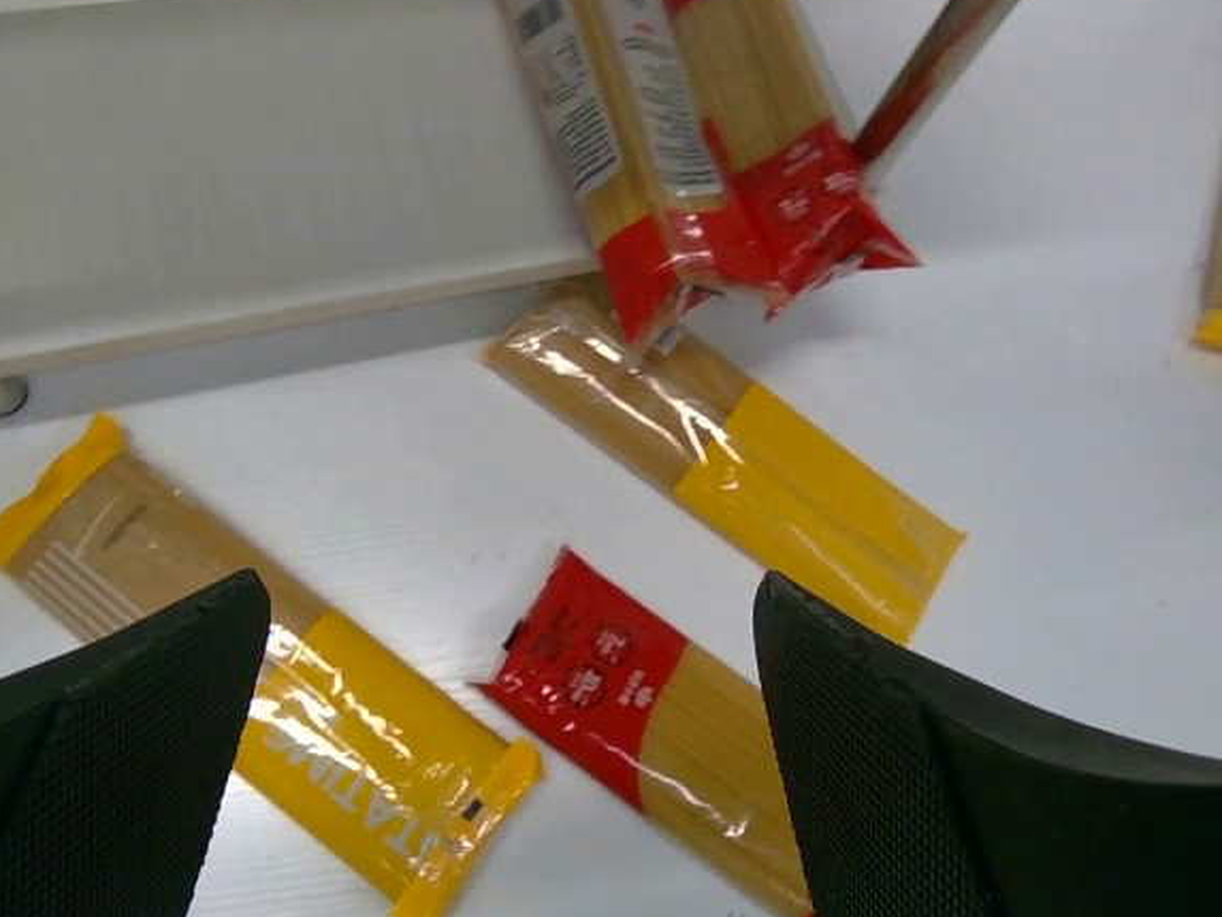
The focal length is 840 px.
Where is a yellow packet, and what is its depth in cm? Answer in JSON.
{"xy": [689, 421], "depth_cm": 44.5}
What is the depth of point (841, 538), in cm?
43.6
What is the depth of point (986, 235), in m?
0.540
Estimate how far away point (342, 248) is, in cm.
40.3
